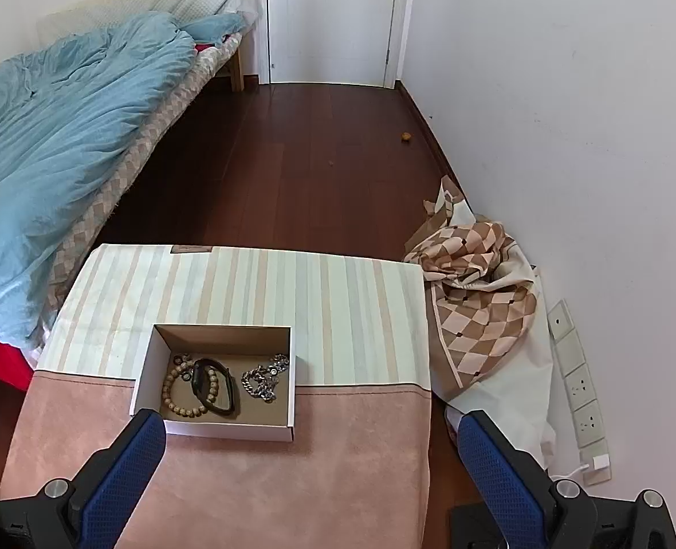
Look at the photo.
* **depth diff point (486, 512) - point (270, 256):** 10.7 cm
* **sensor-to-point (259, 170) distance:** 148.1 cm
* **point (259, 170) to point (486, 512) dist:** 149.6 cm
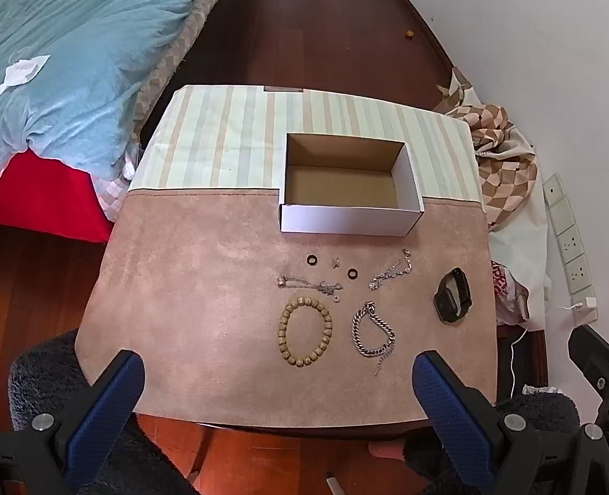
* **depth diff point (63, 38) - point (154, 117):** -28.7 cm
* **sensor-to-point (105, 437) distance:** 6.9 cm
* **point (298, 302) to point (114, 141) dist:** 40.3 cm
